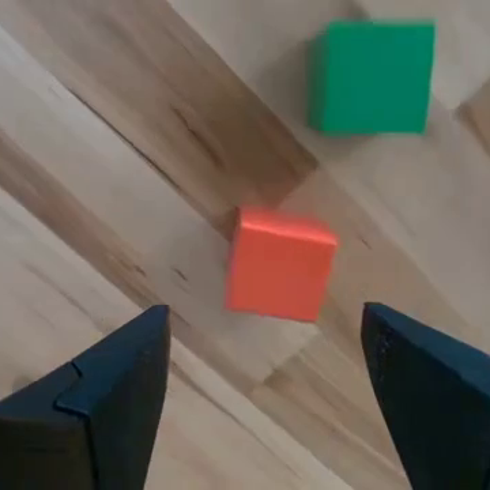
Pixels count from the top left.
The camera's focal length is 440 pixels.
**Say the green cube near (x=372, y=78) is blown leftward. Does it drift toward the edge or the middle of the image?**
The middle.

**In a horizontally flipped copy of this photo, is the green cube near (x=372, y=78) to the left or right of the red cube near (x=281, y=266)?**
Left.

